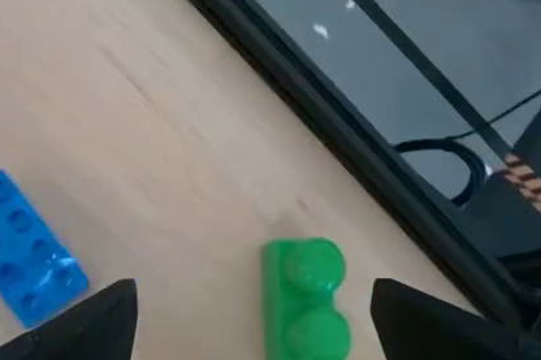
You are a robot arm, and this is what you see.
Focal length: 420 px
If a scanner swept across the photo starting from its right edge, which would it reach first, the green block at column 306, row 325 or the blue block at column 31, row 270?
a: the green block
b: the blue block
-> a
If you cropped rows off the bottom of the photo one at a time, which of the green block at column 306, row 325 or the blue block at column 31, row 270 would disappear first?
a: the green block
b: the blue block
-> a
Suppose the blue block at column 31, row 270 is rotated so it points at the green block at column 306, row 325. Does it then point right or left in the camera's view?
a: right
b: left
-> a
